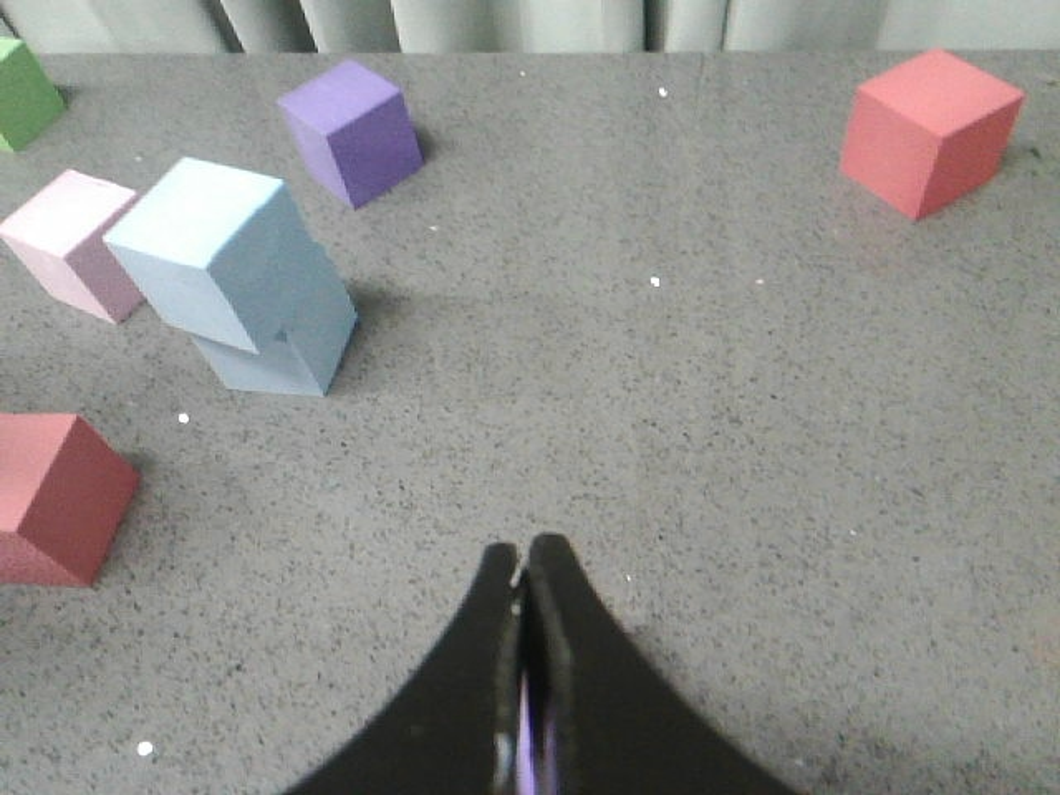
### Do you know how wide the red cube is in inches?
4 in

